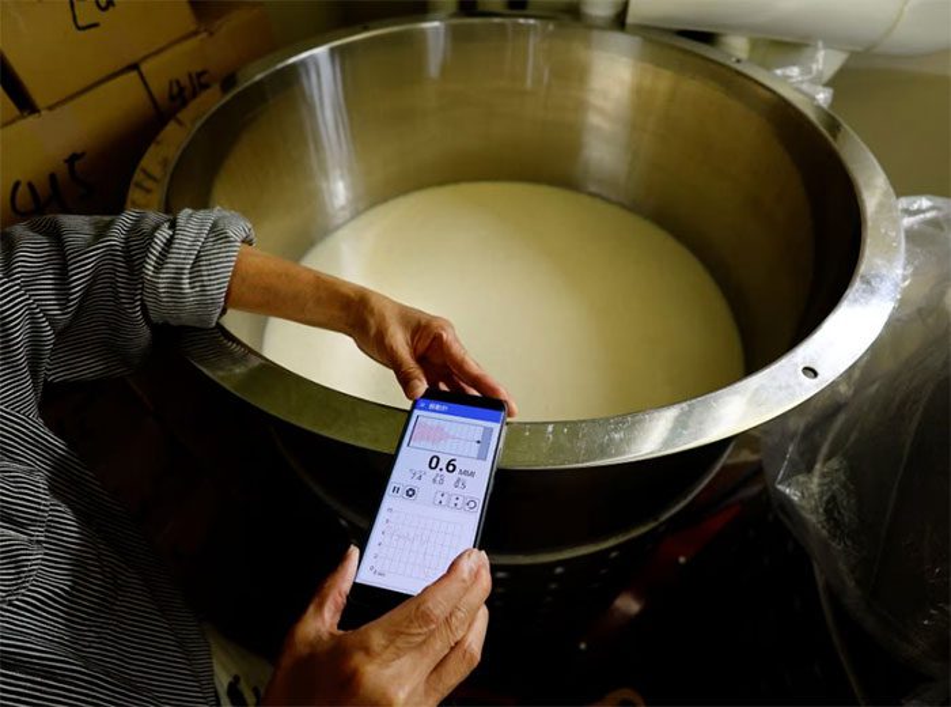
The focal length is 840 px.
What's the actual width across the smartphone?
0.062 meters
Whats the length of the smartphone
0.145 meters
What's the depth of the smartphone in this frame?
0.507 meters
